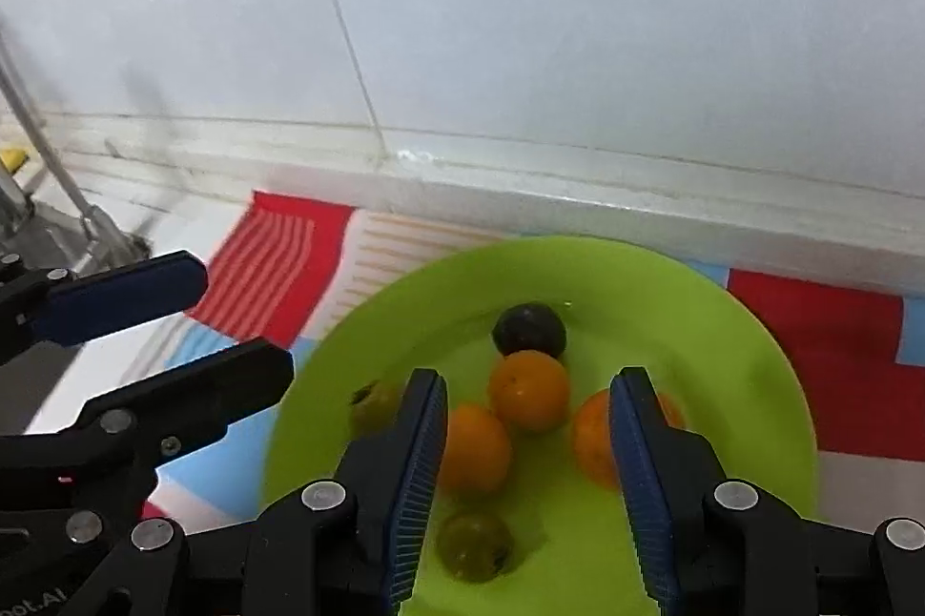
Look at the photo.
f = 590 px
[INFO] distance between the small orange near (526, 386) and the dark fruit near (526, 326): 1.2 inches.
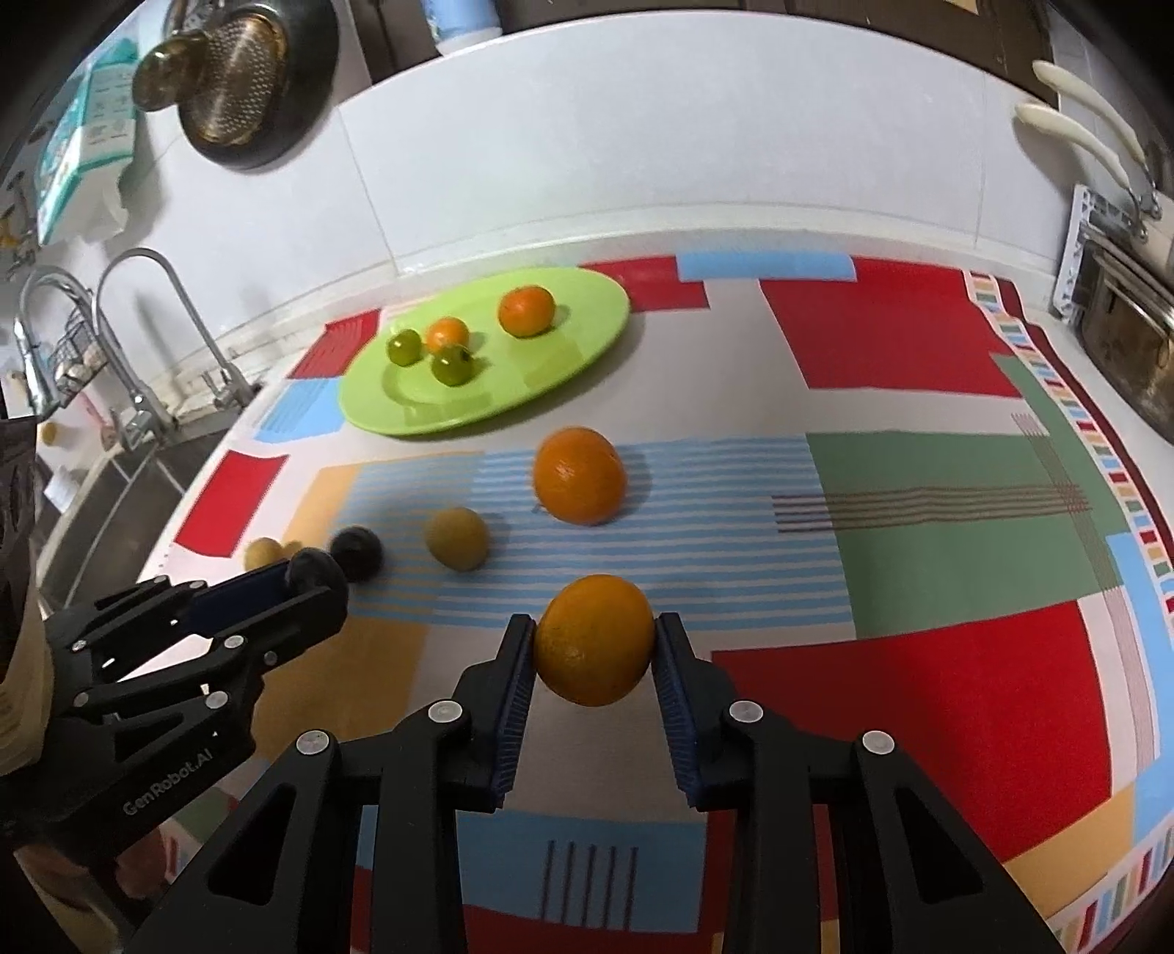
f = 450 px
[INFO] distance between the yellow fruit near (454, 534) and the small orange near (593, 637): 3.9 inches.
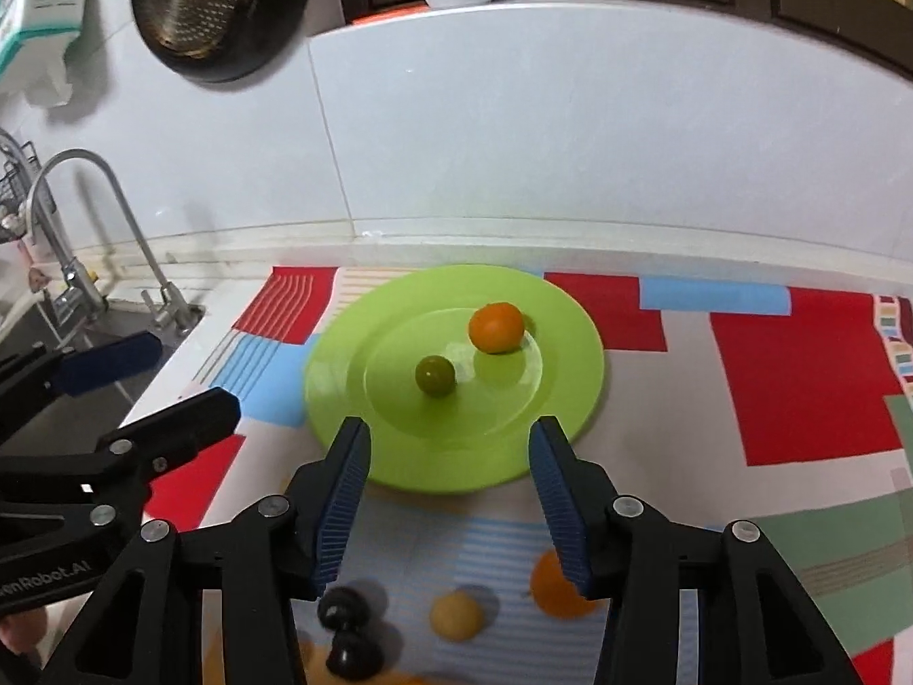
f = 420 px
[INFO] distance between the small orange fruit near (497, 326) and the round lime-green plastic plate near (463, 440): 3.3 inches.
